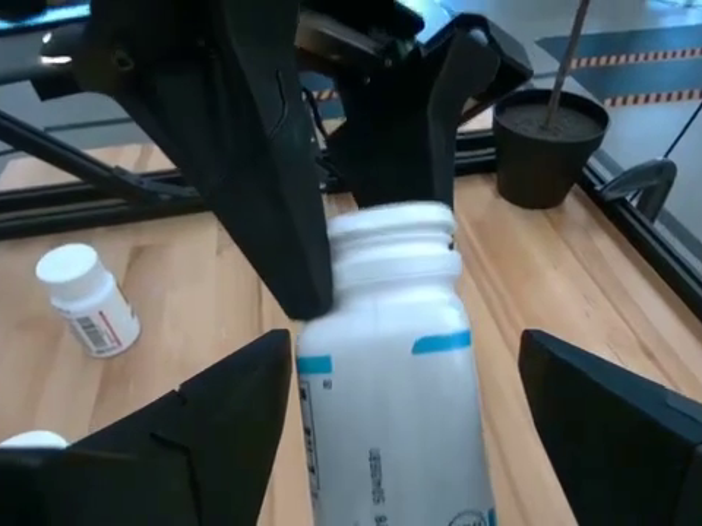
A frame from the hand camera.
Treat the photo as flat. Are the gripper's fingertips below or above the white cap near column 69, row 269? In the photo, the gripper's fingertips are below the white cap near column 69, row 269.
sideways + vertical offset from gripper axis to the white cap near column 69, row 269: Move the gripper 235 mm to the left and 73 mm down.
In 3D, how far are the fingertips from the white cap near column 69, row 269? It measures 342 mm.
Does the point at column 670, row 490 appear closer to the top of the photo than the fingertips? No.
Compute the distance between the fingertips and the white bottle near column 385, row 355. It measures 17 mm.
